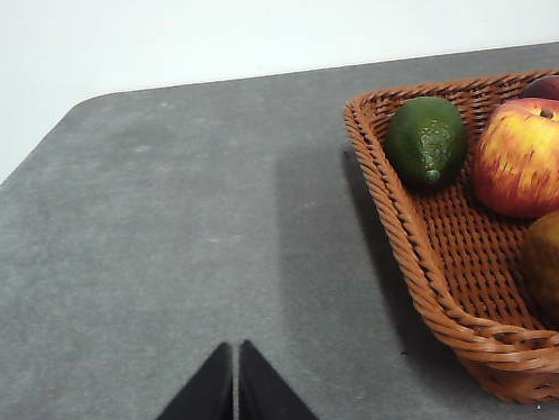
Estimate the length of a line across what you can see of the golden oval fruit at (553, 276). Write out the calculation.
Physical span ≈ 5.7 cm
Opposite edges: (553, 211), (553, 323)
Span in the image = 323 - 211 = 112 px
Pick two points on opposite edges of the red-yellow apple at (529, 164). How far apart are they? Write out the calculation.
Physical span ≈ 7.6 cm
Opposite edges: (529, 97), (529, 218)
Span in the image = 218 - 97 = 121 px
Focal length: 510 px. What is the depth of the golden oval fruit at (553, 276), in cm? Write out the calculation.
Depth = focal length * physical span / span in the image = 510 * 5.7 / 112 = 26.0 cm
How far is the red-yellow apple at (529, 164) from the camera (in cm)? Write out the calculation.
Depth = focal length * physical span / span in the image = 510 * 7.6 / 121 = 32.0 cm
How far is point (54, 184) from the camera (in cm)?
49.7
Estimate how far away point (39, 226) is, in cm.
43.2
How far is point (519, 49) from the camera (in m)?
0.664
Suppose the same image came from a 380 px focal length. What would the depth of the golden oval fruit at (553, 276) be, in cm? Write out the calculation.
Depth = focal length * physical span / span in the image = 380 * 5.7 / 112 = 19.3 cm
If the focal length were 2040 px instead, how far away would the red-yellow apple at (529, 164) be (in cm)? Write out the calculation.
Depth = focal length * physical span / span in the image = 2040 * 7.6 / 121 = 128.1 cm
